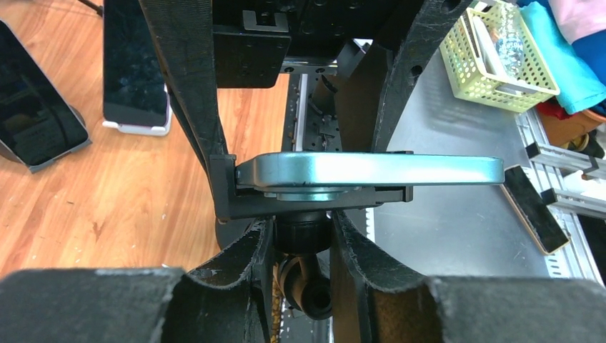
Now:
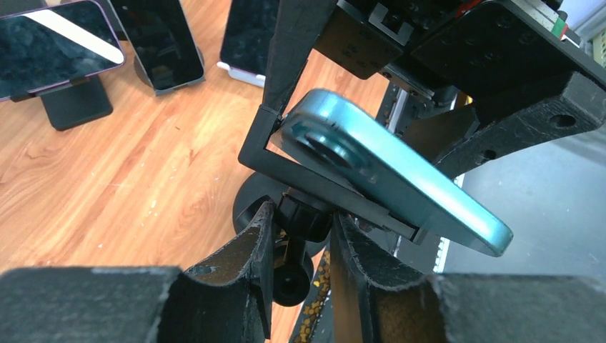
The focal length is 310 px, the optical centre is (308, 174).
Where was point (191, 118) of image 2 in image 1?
[85, 188]
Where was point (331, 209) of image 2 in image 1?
moved
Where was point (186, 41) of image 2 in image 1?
[57, 105]
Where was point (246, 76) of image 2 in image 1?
[139, 129]
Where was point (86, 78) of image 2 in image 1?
out of view
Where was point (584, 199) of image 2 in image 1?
hidden
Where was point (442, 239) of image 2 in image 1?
hidden
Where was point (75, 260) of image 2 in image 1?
out of view
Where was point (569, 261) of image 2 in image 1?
[466, 225]
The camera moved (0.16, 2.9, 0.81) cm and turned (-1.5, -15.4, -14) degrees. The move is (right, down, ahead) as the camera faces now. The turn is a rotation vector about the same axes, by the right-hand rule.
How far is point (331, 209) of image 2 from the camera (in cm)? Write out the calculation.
Match in image 1: it moved, so can't triangulate
Depth by eye: about 13.1 cm
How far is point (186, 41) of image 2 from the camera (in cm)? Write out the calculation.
Match in image 1: (57, 105)
Lens distortion: small
With the camera's turn undone = (57, 105) rotated by (1.5, 15.4, 14) degrees = (191, 66)
Shift in y = 66 - 41 = 25 px
Pixels from centre = 66 - 174 = -108 px
Depth = (focal length * move down - pixels from centre * move ahead) / shift = (310 * 2.9 - (-108) * 0.81) / 25 = (899 - (-87.48)) / 25 = 986.48 / 25 = 39.5 cm
